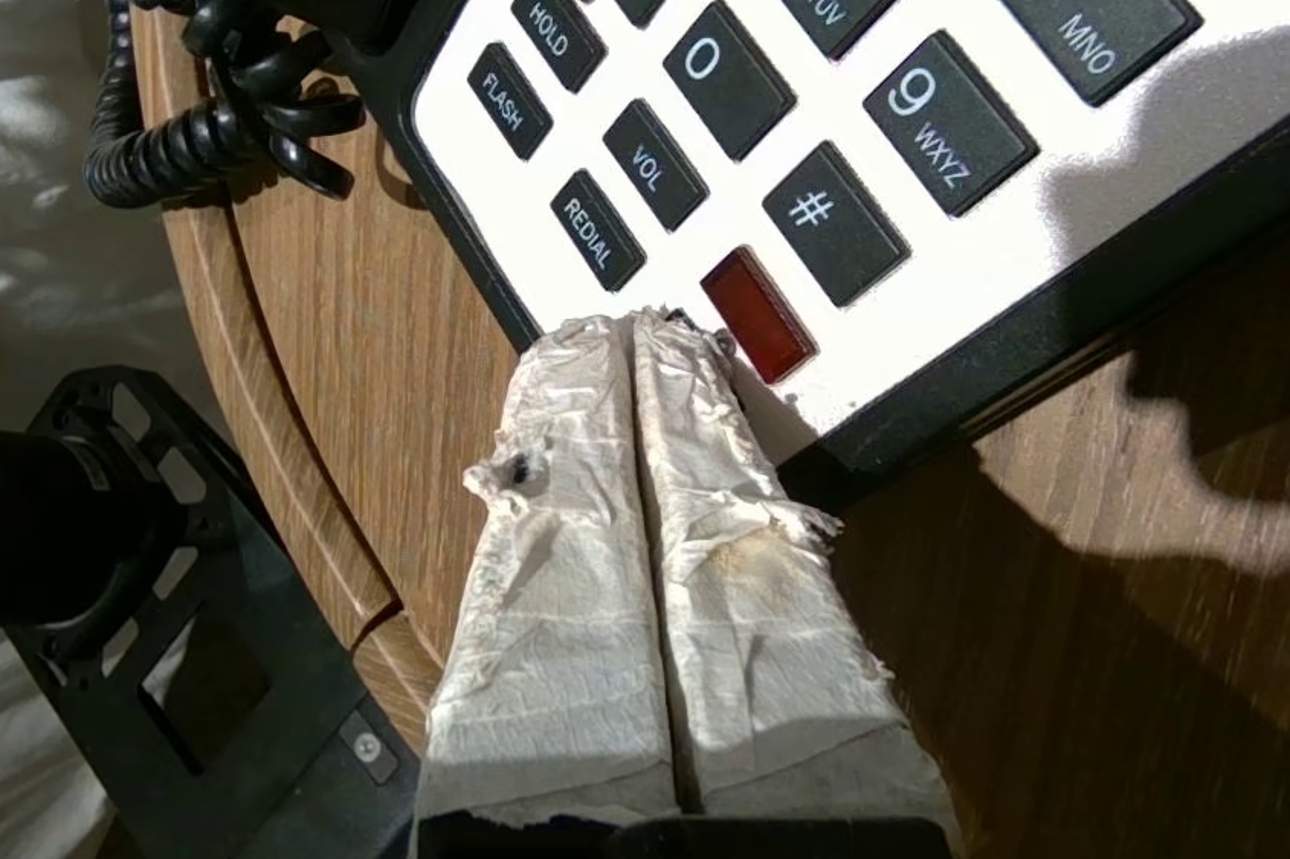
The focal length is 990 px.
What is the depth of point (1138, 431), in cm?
12.6
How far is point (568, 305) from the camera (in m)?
0.140
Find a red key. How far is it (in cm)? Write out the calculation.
Position in the image: (759, 312)
Opposite edges: (721, 261), (794, 370)
Apparent span = sqrt((794 - 721)^2 + (370 - 261)^2) = 131 px
Physical span ≈ 1.6 cm
Depth = focal length * physical span / apparent span = 990 * 1.6 / 131 = 12.1 cm
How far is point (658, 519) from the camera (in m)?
0.092
